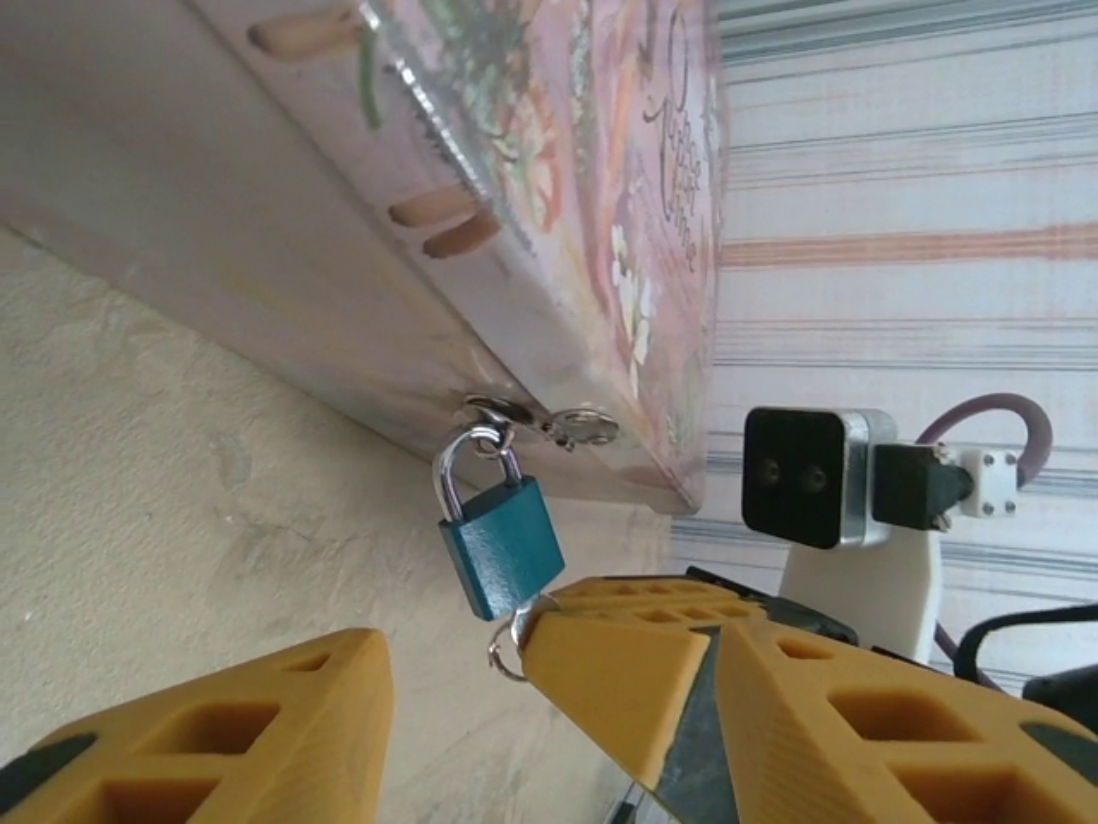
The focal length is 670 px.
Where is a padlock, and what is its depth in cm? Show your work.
Position in the image: (501, 539)
Edge pixels: (444, 538), (543, 498)
Size in pixels = sqrt((543 - 444)**2 + (538 - 498)**2) = 107 px
Real size ~ 2.5 cm
Distance from the camera = focal length * real size / size in pixels = 670 * 2.5 / 107 = 15.7 cm
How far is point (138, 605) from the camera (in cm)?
13.0
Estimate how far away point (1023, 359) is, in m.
0.629
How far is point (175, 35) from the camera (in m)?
0.062
